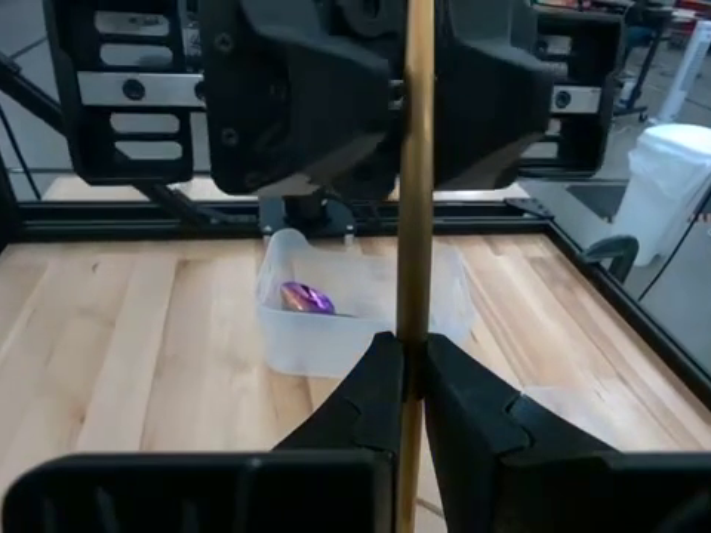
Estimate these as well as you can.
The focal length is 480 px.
The gold spoon at (418, 176) is at a depth of 10.0 centimeters.
Pixel (291, 295) is farther from the camera than pixel (128, 361) by 7.3 centimeters.
The 3D distance between the gold spoon at (418, 176) and pixel (36, 96) comes to 55.5 centimeters.
As the crow flies, pixel (128, 361) to pixel (39, 202) is 31.3 centimeters.
Straight-line distance, pixel (699, 388) to pixel (427, 61): 55.0 centimeters.
Of pixel (427, 61) and pixel (699, 388), the one in front from the camera's view is pixel (427, 61).
The estimated depth of pixel (36, 96) from the camera is 50.7 centimeters.
Pixel (39, 202) appears at a camera distance of 63.1 centimeters.
